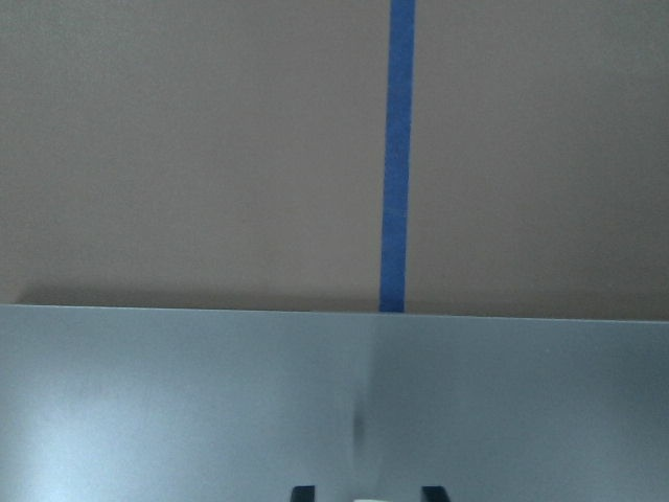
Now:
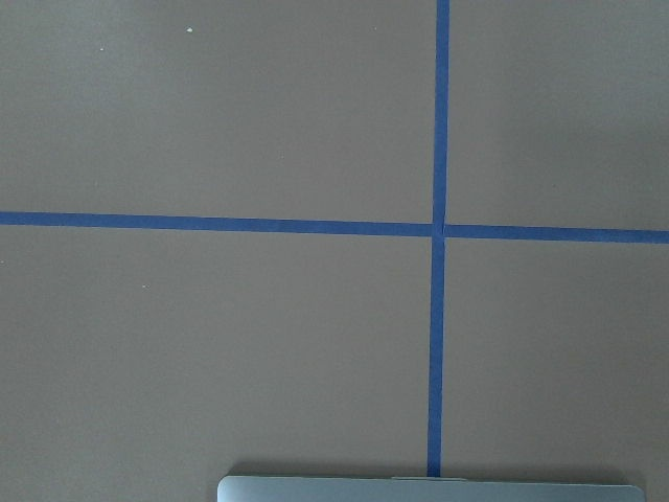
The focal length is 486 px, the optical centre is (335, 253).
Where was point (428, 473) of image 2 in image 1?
[381, 306]
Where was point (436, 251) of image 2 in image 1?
out of view
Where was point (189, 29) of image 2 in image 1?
out of view
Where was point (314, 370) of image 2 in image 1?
[177, 127]
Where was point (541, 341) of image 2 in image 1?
[590, 75]
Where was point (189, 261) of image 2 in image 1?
out of view
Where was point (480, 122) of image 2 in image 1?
out of view
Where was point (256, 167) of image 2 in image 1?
out of view
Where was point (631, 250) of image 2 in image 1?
out of view
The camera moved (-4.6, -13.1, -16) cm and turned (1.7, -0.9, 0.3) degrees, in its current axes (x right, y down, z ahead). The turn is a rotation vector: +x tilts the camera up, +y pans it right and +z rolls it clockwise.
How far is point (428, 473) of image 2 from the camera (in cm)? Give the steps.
Match in image 1: (381, 306)
Lens distortion: small
Corrected for the turn = (381, 306) rotated by (-1.7, 0.9, -0.3) degrees = (389, 320)
Parallax in y = 320 - 473 = -153 px
Pixels from centre = 320 - 253 = 67 px
Depth = (focal length · move down - pixels from centre · move ahead) / parallax = (486 · (-13.1) - 67 · (-16)) / (-153) = (-6366.6 - (-1072)) / (-153) = -5294.6 / (-153) = 34.6 cm
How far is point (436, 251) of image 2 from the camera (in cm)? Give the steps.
Match in image 1: out of view, so can't triangulate
Depth by eye ≈ 36.2 cm
